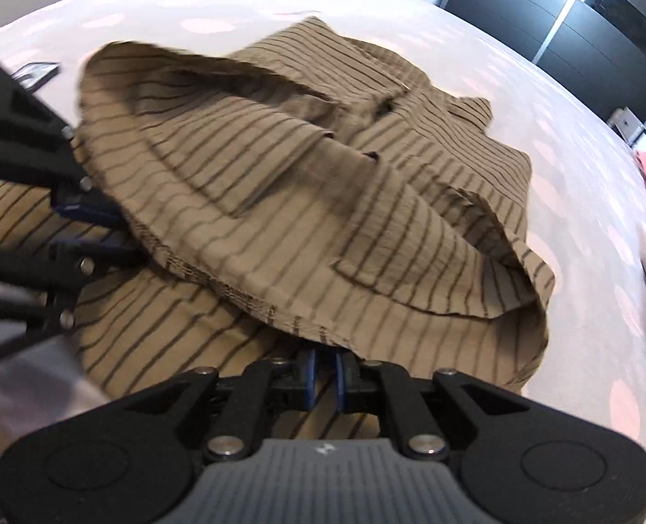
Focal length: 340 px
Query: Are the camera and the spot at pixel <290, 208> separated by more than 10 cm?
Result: yes
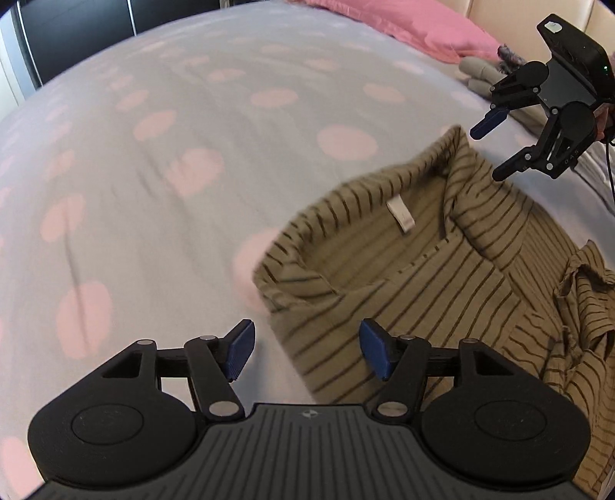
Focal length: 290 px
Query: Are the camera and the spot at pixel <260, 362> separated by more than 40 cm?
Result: no
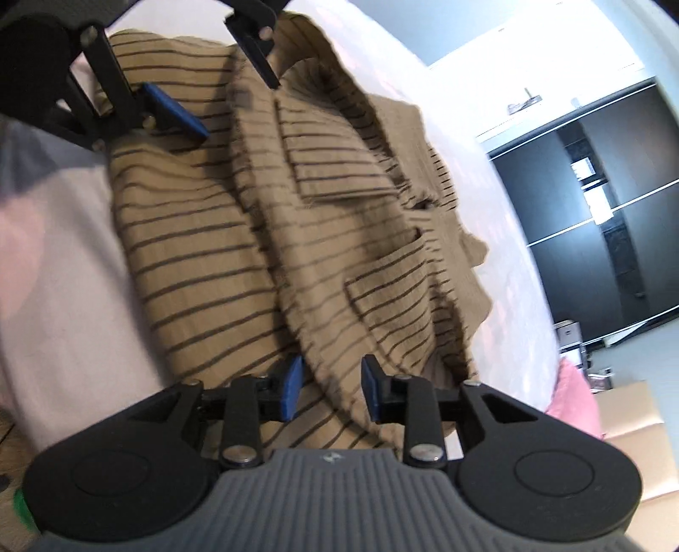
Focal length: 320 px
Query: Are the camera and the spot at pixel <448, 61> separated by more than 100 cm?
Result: yes
